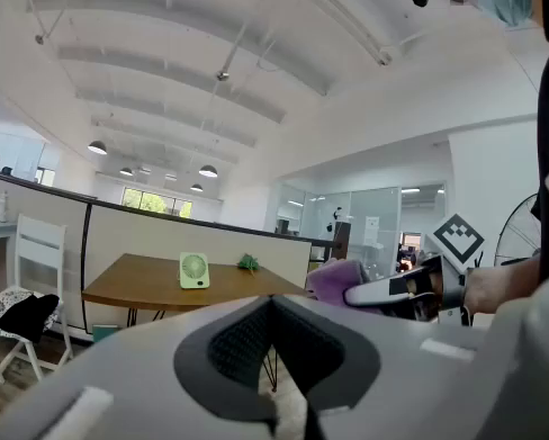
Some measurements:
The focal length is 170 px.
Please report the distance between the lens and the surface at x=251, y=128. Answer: The camera is 4331 mm from the surface at x=251, y=128.
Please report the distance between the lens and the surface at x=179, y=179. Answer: The camera is 5434 mm from the surface at x=179, y=179.
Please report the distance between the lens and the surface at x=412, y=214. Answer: The camera is 3538 mm from the surface at x=412, y=214.
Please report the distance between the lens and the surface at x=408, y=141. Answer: The camera is 1567 mm from the surface at x=408, y=141.
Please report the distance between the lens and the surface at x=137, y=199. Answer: The camera is 4858 mm from the surface at x=137, y=199.
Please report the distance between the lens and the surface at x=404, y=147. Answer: The camera is 1723 mm from the surface at x=404, y=147.
